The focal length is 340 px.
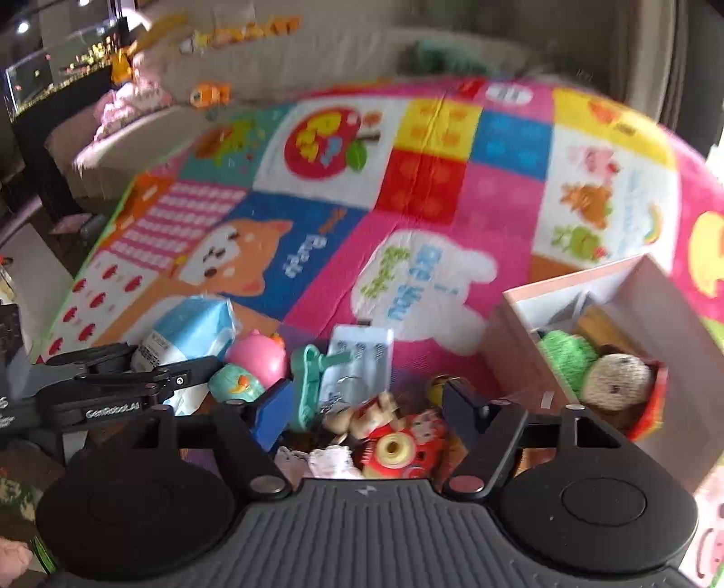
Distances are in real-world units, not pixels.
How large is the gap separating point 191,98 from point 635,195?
1.622 m

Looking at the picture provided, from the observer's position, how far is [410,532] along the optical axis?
0.046m

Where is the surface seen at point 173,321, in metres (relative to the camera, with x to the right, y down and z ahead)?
(-0.151, 0.012, 0.233)

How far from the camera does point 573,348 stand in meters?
0.212

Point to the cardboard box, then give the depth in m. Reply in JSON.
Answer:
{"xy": [643, 294], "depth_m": 0.256}

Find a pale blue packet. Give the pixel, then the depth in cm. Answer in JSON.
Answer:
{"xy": [362, 353], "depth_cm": 25.6}

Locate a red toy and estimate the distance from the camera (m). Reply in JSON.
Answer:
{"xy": [398, 448], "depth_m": 0.194}

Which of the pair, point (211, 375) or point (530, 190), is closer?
point (211, 375)

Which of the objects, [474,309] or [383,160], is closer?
[474,309]

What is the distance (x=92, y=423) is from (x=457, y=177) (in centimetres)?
42.8

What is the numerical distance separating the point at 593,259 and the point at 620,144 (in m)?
0.178

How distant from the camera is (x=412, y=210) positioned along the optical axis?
405 millimetres

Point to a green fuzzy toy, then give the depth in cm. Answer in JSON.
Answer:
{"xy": [566, 358], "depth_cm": 20.8}

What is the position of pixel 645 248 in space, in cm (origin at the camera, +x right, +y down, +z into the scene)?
(35.0, -7.3, 31.2)

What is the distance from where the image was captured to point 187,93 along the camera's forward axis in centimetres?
128.8

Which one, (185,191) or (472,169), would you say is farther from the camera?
(185,191)

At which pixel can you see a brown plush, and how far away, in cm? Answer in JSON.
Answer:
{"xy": [616, 380], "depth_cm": 17.9}

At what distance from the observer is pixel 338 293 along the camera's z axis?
319 millimetres

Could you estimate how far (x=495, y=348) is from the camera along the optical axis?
247 mm

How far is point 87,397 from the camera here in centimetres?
13.7

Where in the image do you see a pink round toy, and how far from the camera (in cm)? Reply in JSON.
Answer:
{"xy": [258, 358], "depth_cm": 23.6}

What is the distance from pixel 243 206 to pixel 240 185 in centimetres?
6.6

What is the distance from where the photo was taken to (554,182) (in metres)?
0.347
